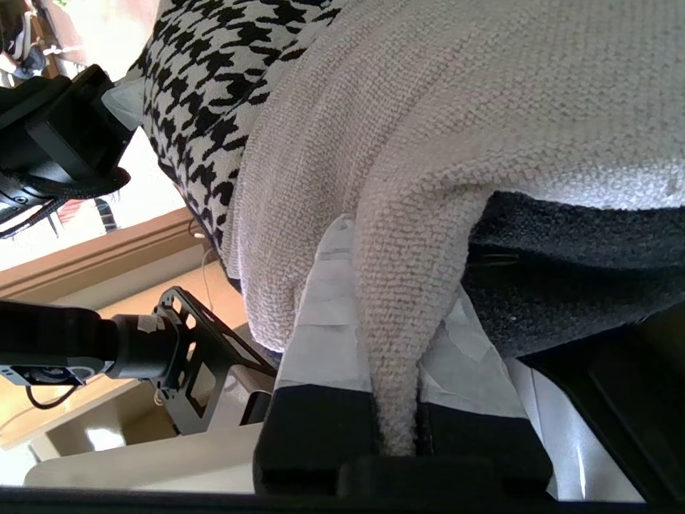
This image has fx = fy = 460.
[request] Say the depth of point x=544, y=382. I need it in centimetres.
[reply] 38.0 centimetres
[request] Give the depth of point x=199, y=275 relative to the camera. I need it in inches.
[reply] 69.2 inches
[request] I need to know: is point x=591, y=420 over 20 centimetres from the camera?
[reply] Yes
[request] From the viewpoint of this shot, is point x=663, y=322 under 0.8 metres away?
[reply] Yes
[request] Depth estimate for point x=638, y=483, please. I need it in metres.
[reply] 0.367 metres
